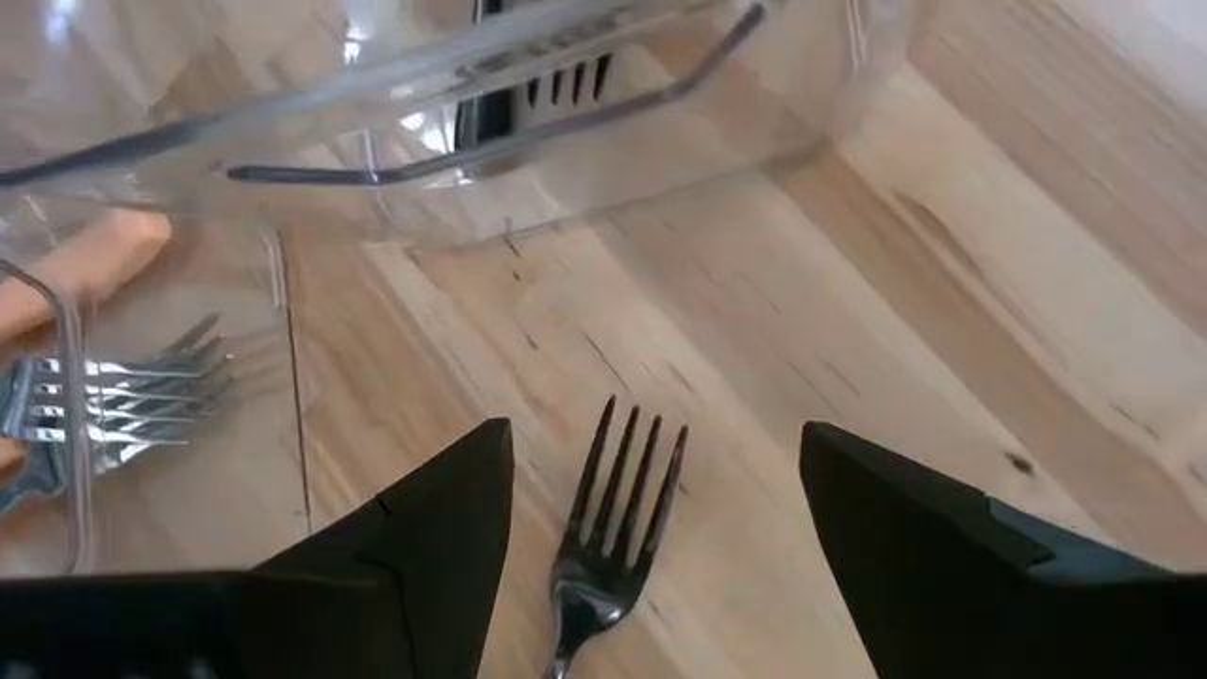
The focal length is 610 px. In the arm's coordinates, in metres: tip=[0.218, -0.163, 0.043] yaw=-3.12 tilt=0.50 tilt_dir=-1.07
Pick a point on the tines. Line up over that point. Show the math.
Tines: pixel (619, 480)
Going straight down, the gripper lands at: (705, 424)
Error right in the picture: about -0.023 m
Error up in the picture: about -0.015 m
Picture right, in the arm's axes = (cos(yaw), sin(yaw)) = (cos(-3.12), sin(-3.12)) = (-1.000, -0.022)
Picture up, in the arm's axes = (-sin(yaw), cos(yaw)) = (0.022, -1.000)
Move = error right * picture right + error up * picture up = -0.023 * (-1.000, -0.022) + (-0.015) * (0.022, -1.000) = (0.023, 0.016) m
Target = tip + move = (0.218, -0.163) + (0.023, 0.016) = (0.241, -0.147) m
Distance to move = sqrt(0.023^2 + 0.016^2) = 0.028 m
Lined up before moving (within 0.02 m)? 0.028 >= 0.02, so no
